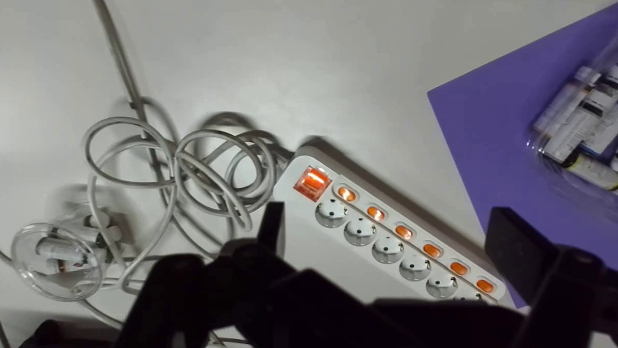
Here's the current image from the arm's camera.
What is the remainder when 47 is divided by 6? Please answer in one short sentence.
The remainder is 5.
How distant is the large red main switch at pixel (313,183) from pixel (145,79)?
237 millimetres
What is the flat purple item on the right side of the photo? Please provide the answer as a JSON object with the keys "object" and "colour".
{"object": "sheet", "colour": "purple"}
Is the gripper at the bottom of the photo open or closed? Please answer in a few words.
The gripper is open.
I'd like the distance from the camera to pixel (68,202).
539 millimetres
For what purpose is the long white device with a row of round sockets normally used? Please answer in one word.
Power
